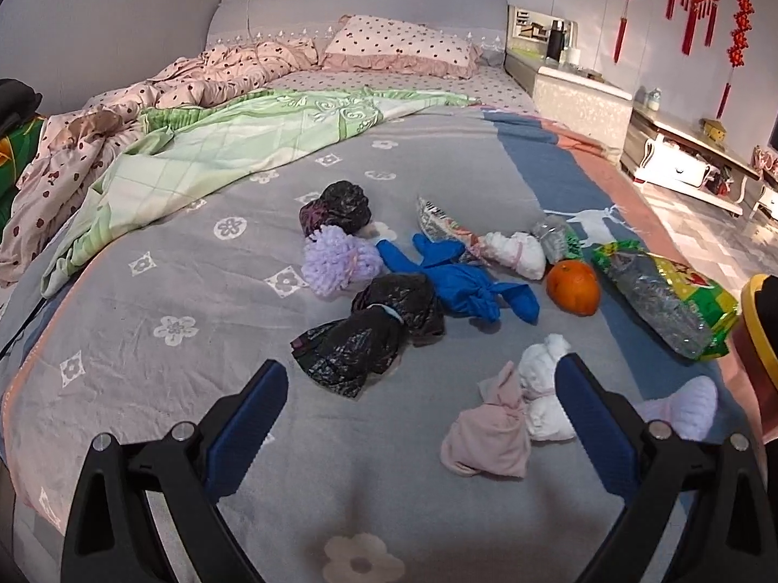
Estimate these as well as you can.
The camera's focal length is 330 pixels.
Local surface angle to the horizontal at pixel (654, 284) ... 90°
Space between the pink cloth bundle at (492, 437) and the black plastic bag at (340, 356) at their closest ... 0.050 metres
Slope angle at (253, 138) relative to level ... 5°
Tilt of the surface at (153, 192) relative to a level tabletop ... 28°
